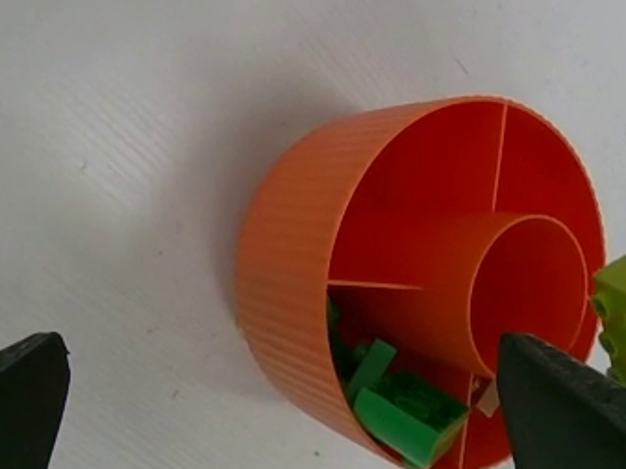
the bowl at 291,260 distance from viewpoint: 26.5 cm
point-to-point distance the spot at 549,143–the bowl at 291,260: 12.1 cm
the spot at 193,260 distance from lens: 31.9 cm
